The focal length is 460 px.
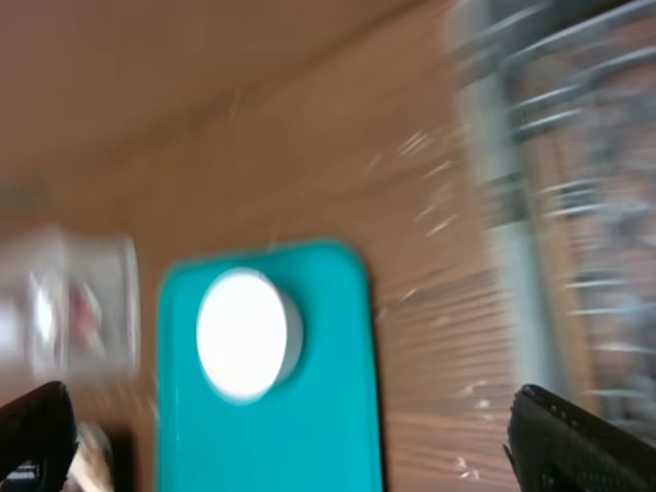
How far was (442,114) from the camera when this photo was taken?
1.347ft

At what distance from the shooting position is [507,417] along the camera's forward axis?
35.2cm

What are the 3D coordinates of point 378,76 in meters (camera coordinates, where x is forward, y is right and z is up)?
(0.450, 0.049, 0.165)

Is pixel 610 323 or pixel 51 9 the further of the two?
pixel 51 9

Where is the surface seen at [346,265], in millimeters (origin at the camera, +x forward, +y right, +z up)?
(441, 17, -19)

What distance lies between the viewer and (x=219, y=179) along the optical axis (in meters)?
0.557

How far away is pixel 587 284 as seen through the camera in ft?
1.096

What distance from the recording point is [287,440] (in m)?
0.453

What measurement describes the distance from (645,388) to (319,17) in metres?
0.410

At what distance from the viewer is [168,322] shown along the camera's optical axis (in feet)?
1.869

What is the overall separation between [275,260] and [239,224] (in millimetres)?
74

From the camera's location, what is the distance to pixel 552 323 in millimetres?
344

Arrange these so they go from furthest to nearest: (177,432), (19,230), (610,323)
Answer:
1. (19,230)
2. (177,432)
3. (610,323)

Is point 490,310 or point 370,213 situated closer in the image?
point 490,310

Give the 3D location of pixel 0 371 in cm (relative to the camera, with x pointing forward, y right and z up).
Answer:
(75.2, -57.2, -22.0)

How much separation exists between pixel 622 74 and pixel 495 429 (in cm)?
27.1

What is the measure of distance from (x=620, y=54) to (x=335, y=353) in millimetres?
324

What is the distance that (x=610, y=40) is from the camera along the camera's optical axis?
33.6 centimetres

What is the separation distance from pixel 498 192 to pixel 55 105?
0.542 metres

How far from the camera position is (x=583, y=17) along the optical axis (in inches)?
13.57

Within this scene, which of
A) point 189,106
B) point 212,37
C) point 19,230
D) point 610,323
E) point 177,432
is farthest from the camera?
point 19,230

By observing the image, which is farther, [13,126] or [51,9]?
[13,126]

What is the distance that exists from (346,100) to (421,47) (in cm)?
8.6
